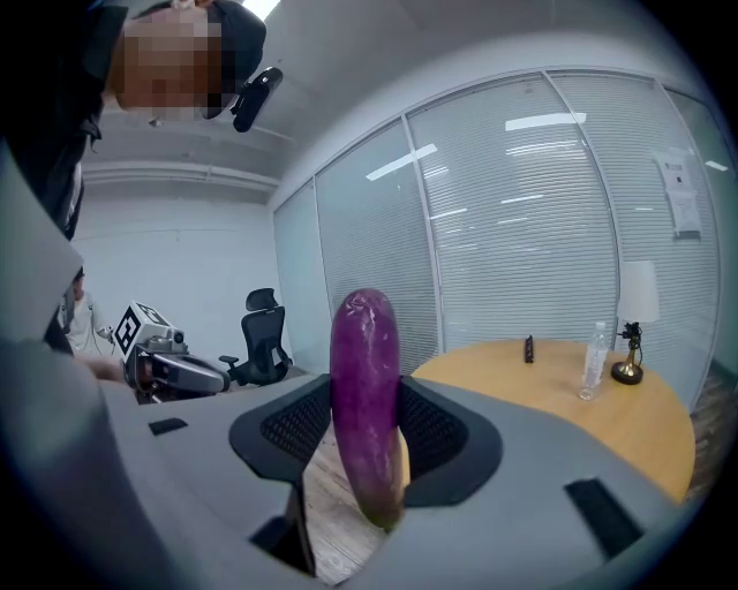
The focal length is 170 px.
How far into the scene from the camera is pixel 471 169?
0.802 metres

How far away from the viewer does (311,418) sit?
2.96 inches

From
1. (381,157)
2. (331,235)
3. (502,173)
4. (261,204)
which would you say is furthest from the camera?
(261,204)

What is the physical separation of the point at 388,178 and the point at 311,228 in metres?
0.983

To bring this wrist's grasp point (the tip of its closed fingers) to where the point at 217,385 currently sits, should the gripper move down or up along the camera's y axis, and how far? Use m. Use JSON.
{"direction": "down", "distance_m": 0.055}

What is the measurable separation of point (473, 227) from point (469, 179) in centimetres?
29.5

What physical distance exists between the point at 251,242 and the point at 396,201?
217.0cm

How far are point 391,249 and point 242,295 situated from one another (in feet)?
6.994

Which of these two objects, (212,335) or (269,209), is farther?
(269,209)

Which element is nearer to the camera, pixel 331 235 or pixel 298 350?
pixel 331 235

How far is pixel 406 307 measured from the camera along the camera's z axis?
47.67 inches

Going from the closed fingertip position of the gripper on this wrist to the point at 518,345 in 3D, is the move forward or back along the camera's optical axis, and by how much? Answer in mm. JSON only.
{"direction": "forward", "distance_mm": 593}

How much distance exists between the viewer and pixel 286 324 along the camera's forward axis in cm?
245.7

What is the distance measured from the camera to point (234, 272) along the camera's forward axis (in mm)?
2043

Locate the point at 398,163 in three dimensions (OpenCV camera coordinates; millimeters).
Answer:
(217, -943, 1076)

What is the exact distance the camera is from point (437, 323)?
3.538 ft

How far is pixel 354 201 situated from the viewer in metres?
1.365

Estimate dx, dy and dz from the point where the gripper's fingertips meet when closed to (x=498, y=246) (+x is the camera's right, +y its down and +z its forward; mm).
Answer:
(709, -310, 688)

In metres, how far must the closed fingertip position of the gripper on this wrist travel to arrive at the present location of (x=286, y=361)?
1.837

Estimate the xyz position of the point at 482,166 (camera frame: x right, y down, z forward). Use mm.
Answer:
(652, -727, 758)

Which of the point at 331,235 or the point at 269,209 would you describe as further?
the point at 269,209

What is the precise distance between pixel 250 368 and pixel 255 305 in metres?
0.555

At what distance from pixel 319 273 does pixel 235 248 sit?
4.725 ft

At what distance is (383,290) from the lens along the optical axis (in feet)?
4.313

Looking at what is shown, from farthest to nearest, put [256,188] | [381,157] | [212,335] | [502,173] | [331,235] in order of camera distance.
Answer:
[256,188] → [212,335] → [331,235] → [381,157] → [502,173]

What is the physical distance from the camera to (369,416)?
8.8cm

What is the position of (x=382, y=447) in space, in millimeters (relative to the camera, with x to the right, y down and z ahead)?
(8, 92, 84)
